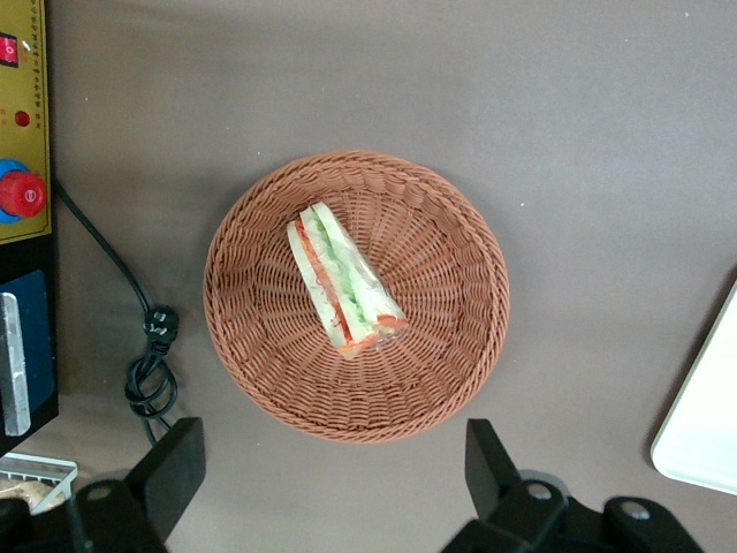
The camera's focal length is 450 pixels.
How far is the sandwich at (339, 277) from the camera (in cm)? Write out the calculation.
True size ≈ 6.0 cm
Opposite edges: (311, 298), (365, 260)
Size in pixels = √((365 - 311)² + (298 - 260)²) = 66 px
Depth = focal length × true size / size in pixels = 450 × 6.0 / 66 = 40.9 cm
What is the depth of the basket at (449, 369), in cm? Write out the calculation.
True size ≈ 29.2 cm
Opposite edges: (203, 296), (509, 296)
Size in pixels = 509 - 203 = 306 px
Depth = focal length × true size / size in pixels = 450 × 29.2 / 306 = 42.9 cm
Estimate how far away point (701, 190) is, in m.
0.424
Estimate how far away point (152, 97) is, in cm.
44.2
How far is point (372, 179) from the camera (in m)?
0.410
